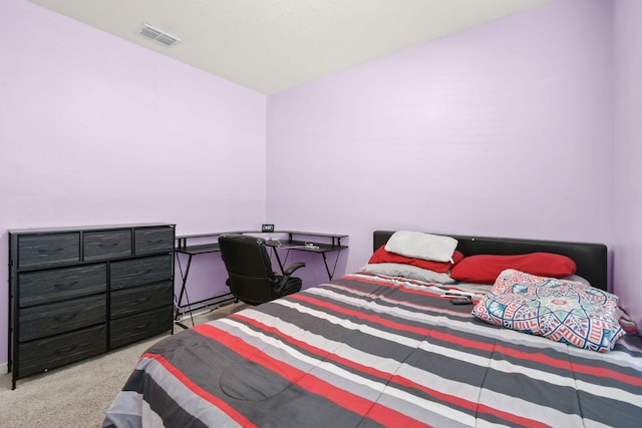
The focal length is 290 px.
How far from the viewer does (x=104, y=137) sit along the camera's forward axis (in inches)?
107

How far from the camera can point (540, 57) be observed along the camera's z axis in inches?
91.6

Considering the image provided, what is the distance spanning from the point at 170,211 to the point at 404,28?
300cm

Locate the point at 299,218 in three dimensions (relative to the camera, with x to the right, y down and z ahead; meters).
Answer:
(-0.29, 0.05, 3.91)

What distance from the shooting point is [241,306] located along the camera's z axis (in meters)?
3.65

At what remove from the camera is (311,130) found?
12.3ft

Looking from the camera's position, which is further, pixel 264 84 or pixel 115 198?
pixel 264 84

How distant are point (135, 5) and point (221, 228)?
92.6 inches

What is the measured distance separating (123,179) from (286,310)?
2.28 meters

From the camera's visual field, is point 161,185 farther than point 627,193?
Yes

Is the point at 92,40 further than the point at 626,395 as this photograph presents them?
Yes

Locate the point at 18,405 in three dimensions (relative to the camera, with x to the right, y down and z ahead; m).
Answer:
(-1.94, 1.23, 1.85)

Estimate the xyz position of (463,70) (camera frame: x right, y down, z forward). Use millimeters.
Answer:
(1316, -1321, 2664)

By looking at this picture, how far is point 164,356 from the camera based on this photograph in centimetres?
120

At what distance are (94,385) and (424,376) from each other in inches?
91.4

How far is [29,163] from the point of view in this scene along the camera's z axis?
232cm

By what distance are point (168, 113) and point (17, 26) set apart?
120 centimetres

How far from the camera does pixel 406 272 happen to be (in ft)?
8.03

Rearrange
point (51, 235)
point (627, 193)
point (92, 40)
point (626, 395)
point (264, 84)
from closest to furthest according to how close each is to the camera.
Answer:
point (626, 395) → point (627, 193) → point (51, 235) → point (92, 40) → point (264, 84)

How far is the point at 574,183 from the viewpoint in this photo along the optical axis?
222cm

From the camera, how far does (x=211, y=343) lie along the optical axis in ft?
4.21

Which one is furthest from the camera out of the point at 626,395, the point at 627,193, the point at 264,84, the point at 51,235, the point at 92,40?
the point at 264,84

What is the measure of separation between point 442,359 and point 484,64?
2.55 metres
